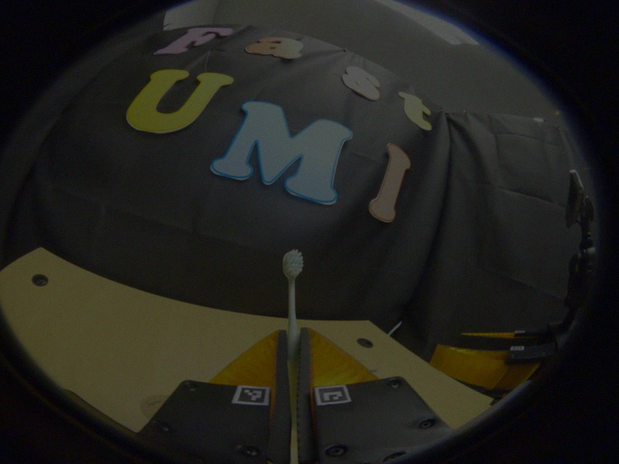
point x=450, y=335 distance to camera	651 mm
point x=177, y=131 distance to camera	518 mm
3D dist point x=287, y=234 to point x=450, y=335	882 mm
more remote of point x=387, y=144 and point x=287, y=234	point x=387, y=144
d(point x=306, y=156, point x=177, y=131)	470 mm
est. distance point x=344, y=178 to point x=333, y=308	574 mm
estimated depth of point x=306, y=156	678 mm
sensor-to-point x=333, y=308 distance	776 mm
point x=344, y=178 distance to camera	732 mm
